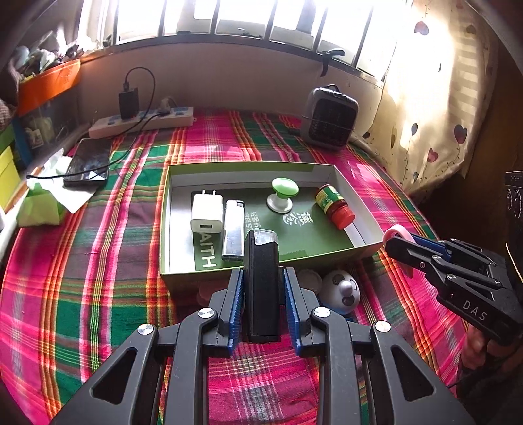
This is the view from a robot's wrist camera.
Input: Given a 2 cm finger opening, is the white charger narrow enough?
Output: nope
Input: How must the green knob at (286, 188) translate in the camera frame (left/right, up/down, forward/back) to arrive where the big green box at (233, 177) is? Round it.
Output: left 7 cm, up 2 cm and forward 3 cm
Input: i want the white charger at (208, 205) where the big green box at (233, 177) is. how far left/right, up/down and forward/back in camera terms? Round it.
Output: right 2 cm, up 4 cm and forward 6 cm
